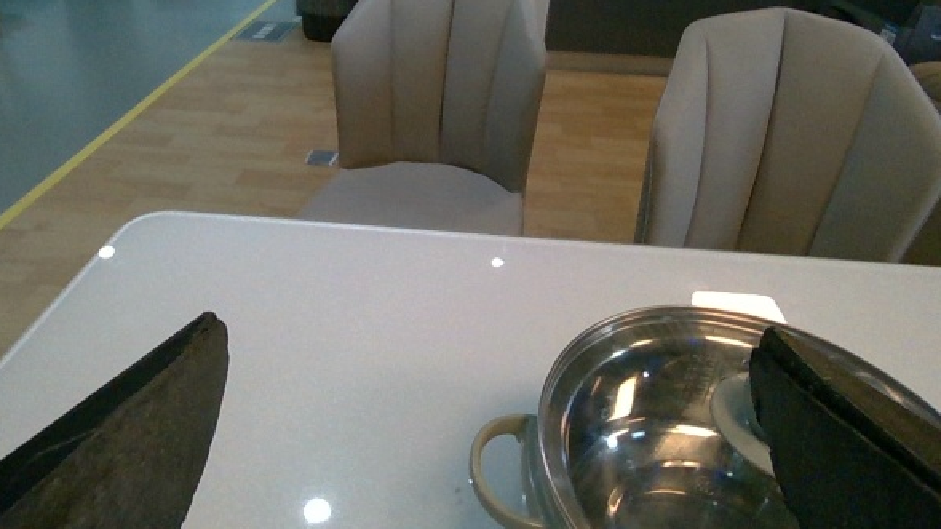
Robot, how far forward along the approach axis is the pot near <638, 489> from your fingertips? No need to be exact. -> That'd be 0.19 m.
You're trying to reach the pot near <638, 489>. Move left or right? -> Should be right.
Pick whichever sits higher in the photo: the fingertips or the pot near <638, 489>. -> In the photo, the fingertips appear higher than the pot near <638, 489>.
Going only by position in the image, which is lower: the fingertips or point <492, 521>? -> In the image, point <492, 521> appears lower than the fingertips.
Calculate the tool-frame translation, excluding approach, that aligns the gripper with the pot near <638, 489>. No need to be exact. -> The gripper should go 0.13 m to the right and 0.30 m down.
